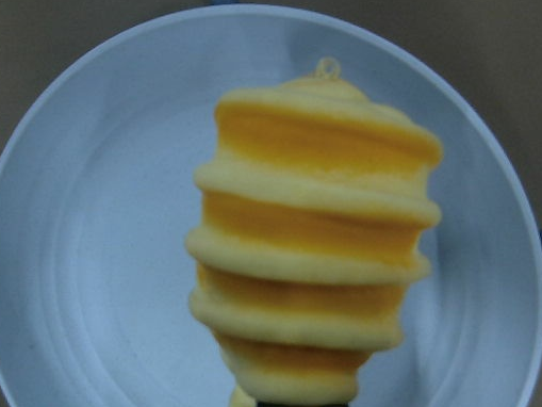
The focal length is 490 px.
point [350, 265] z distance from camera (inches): 4.3
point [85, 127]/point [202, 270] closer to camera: point [202, 270]
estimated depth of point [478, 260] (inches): 7.0
